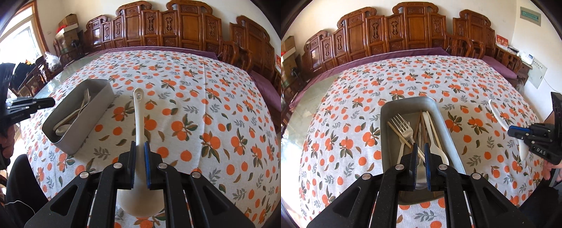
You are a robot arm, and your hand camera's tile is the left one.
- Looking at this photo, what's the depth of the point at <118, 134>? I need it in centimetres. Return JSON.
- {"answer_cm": 21.6}
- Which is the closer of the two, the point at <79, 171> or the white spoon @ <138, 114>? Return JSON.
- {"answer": "white spoon @ <138, 114>"}
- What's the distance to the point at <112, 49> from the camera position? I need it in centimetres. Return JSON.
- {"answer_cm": 124.8}
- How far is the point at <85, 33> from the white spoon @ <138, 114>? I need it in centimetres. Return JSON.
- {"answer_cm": 220.1}
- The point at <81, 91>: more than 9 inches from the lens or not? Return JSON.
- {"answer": true}
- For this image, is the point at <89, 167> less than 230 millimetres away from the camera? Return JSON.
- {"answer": true}
